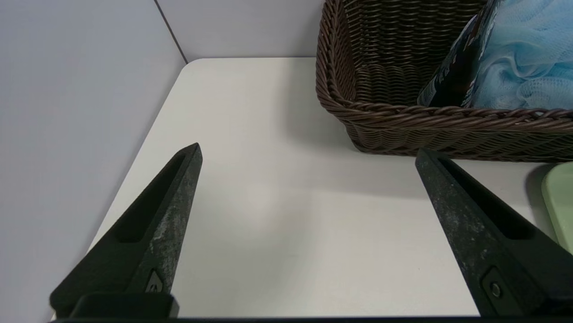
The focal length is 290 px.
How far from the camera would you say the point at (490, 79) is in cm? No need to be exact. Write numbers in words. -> Twenty-four centimetres
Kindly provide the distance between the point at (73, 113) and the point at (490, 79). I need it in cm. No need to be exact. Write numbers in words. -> Thirty-eight centimetres
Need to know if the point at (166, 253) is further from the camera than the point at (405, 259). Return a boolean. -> False
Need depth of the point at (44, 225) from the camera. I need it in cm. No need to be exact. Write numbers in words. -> Twenty-five centimetres
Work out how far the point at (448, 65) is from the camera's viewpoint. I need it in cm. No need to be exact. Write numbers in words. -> Twenty-two centimetres
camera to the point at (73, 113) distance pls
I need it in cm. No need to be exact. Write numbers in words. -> Twenty-seven centimetres
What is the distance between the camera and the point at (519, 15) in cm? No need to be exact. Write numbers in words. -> Twenty-three centimetres
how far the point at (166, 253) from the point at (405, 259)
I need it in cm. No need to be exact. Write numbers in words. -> Twenty-two centimetres
